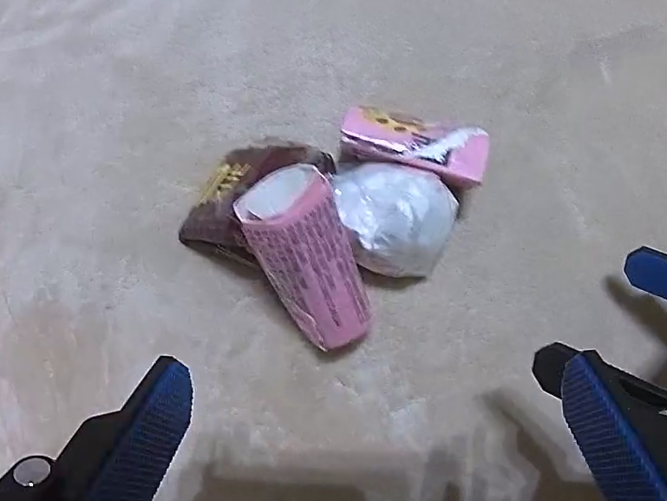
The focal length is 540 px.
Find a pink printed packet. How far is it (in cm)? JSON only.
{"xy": [309, 269], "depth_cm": 18.1}
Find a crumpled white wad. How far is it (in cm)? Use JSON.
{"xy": [395, 218], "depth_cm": 19.7}
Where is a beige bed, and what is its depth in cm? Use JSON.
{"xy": [29, 9], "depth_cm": 26.3}
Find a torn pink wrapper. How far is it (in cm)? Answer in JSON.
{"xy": [415, 147], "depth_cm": 21.6}
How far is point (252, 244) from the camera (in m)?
0.182
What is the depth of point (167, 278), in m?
0.218
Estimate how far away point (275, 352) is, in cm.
21.3
